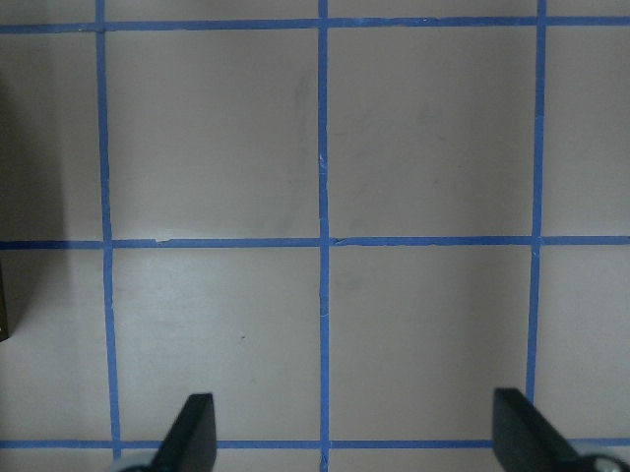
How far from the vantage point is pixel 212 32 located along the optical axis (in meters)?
0.50

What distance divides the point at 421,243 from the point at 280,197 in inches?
6.56

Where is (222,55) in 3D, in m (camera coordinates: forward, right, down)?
(0.498, -0.102, -0.197)

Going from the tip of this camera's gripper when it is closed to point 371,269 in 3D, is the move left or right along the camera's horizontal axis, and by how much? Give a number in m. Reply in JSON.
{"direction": "right", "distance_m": 0.050}

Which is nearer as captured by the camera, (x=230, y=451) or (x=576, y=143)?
(x=576, y=143)

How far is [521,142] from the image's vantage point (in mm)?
502

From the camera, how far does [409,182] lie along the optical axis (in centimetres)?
50.7

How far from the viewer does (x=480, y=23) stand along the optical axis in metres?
0.49

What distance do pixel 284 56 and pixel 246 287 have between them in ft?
0.85

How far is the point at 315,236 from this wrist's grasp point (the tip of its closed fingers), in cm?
35.8

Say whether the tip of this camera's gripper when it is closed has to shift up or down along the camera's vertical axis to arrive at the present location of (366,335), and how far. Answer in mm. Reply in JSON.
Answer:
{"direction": "down", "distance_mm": 56}

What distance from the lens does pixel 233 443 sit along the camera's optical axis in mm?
534

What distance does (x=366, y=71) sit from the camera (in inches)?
19.60

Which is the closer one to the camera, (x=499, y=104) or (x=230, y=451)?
(x=499, y=104)

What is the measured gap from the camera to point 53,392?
53.1 centimetres

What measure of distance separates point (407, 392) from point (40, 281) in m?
0.44

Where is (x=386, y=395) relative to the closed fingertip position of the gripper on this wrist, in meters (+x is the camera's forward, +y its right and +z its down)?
(0.367, 0.068, 0.127)

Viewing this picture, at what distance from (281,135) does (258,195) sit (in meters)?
0.07

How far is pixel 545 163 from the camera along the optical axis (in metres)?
0.50

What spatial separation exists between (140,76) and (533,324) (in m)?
0.52

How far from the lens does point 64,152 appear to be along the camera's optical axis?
1.668 ft

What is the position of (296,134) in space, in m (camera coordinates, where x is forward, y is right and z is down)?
(0.504, -0.022, -0.112)

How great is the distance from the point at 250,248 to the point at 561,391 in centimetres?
39.2

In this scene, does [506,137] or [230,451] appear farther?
[230,451]

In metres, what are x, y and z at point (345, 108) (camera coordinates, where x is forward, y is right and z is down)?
(0.501, 0.031, -0.140)
